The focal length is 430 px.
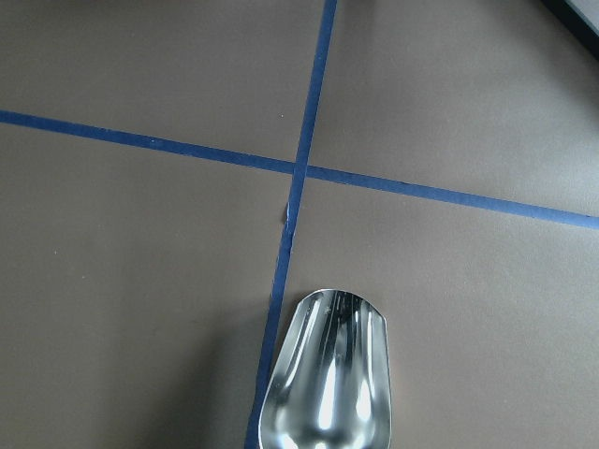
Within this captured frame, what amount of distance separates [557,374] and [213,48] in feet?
1.290

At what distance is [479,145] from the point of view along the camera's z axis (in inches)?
14.18

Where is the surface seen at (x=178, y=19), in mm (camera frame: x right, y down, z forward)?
(-100, -168, 354)

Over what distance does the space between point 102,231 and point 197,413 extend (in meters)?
0.166

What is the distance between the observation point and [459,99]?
36.0cm

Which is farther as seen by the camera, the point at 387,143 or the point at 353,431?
the point at 387,143

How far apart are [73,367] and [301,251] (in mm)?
205

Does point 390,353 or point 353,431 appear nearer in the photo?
point 353,431

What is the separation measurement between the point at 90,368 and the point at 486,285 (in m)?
0.329

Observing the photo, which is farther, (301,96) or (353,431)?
(301,96)

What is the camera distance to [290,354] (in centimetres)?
33.4

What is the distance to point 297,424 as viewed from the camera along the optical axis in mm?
328

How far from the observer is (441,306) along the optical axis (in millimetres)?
356

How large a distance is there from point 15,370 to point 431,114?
1.299ft

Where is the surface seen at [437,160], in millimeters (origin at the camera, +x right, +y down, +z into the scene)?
(114, -52, 359)

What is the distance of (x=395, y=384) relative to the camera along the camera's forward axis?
0.354 m

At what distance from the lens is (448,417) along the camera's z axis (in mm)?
355

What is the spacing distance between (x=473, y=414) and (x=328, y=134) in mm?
261

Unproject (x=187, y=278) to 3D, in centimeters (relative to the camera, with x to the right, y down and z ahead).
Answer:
(-9.1, 4.5, 34.9)

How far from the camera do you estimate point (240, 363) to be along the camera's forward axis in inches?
13.73

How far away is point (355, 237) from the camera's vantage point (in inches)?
13.97
